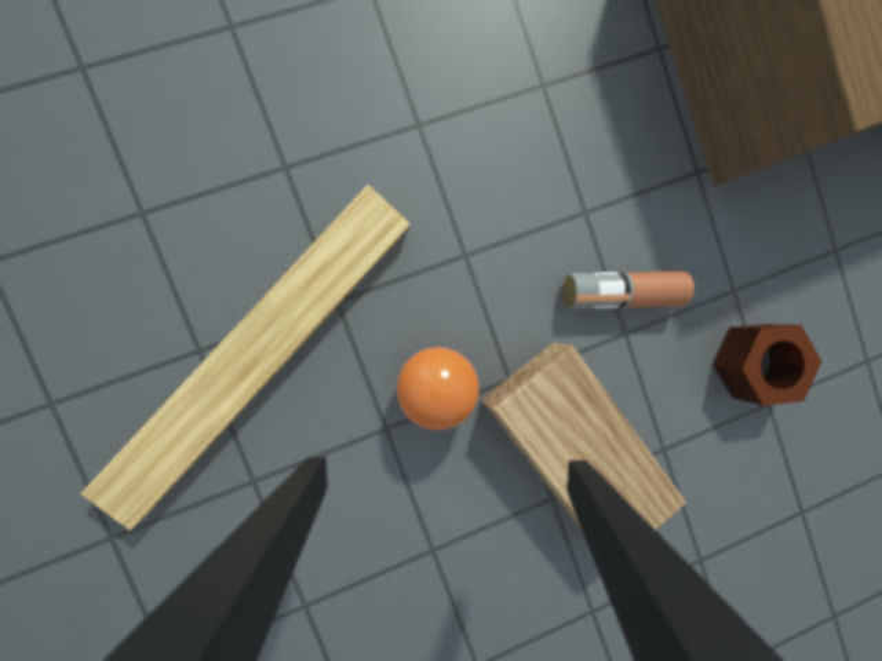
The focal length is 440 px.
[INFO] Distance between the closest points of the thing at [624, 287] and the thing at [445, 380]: 4.8 cm
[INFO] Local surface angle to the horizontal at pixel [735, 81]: 90°
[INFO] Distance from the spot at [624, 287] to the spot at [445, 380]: 8.2 cm
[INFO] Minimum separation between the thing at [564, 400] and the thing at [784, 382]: 5.1 cm
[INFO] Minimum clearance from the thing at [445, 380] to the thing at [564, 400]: 0.6 cm
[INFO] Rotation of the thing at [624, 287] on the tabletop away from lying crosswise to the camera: 1°
